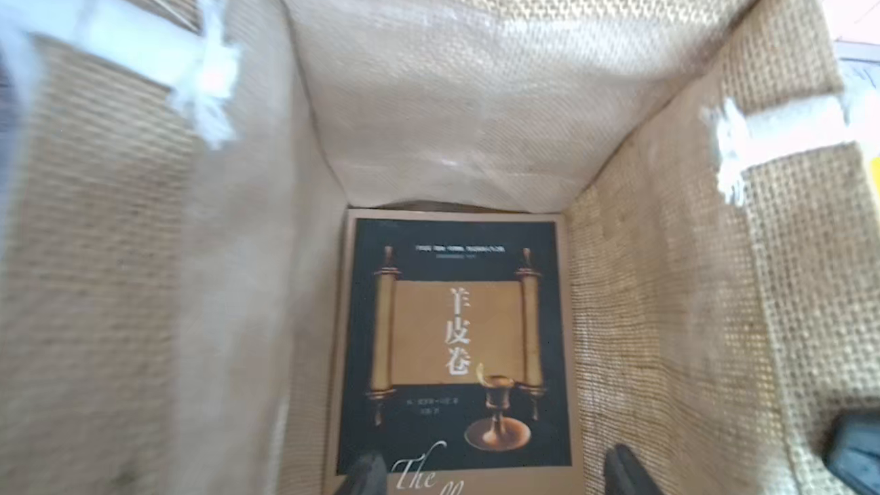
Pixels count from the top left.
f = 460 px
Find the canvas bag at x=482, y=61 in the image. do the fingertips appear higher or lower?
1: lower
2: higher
1: lower
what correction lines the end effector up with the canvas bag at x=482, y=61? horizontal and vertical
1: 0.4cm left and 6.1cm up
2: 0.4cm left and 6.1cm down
1: 0.4cm left and 6.1cm up
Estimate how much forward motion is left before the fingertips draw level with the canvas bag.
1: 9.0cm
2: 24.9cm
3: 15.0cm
1: 9.0cm
